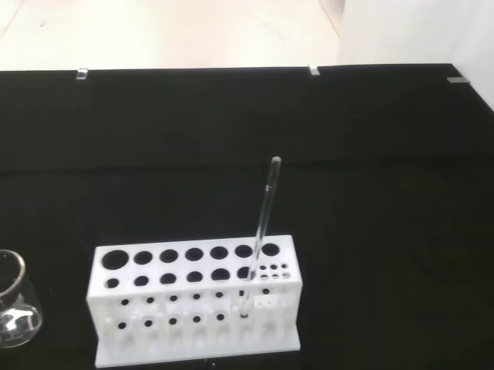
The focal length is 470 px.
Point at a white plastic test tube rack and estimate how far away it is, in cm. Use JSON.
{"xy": [193, 308], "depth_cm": 57.5}
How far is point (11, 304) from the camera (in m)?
0.503
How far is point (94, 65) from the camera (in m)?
2.734
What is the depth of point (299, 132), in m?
0.890
